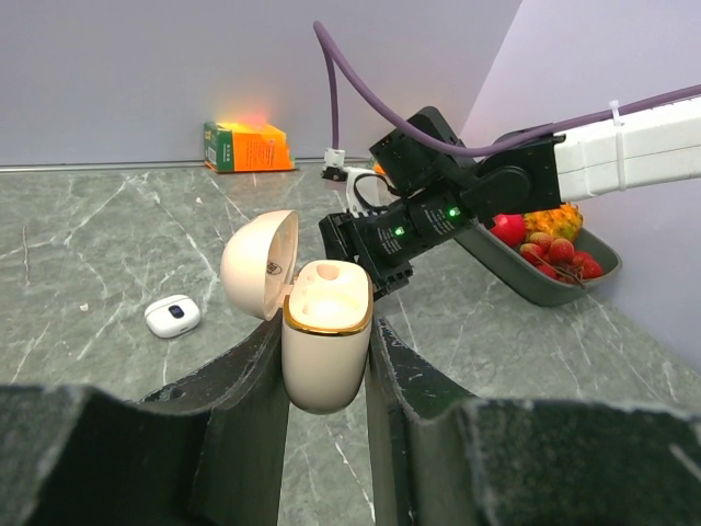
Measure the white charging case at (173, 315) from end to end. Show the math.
True size ≈ 5.3 cm
Edges: (147, 325), (197, 307)
Size in the image = √((197 − 147)² + (325 − 307)²) = 53 px
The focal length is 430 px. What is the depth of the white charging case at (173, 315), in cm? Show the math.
Distance = focal length × true size / size in the image = 430 × 5.3 / 53 = 43.0 cm
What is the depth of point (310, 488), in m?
0.376
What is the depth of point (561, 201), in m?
0.351
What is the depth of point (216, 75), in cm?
68.2
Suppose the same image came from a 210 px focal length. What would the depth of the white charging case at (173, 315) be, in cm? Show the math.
Distance = focal length × true size / size in the image = 210 × 5.3 / 53 = 21.0 cm
